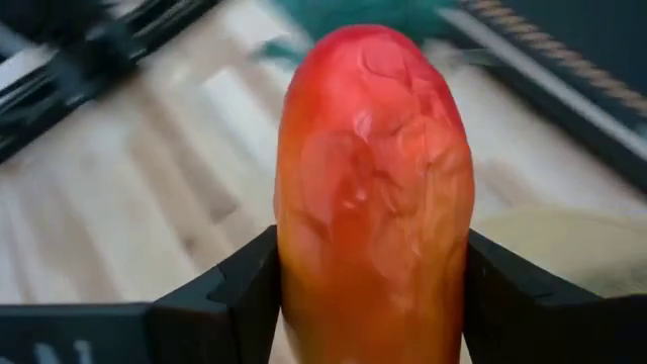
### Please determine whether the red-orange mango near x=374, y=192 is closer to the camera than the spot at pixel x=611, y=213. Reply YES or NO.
YES

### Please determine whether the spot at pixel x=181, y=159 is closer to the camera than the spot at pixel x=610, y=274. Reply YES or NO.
NO

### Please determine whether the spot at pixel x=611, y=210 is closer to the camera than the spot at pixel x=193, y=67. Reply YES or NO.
YES

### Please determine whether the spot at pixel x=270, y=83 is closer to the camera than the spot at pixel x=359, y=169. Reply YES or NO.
NO

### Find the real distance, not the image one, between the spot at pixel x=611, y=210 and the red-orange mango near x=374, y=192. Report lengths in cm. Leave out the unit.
35.7

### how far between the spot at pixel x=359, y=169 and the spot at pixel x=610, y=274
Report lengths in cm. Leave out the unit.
34.6

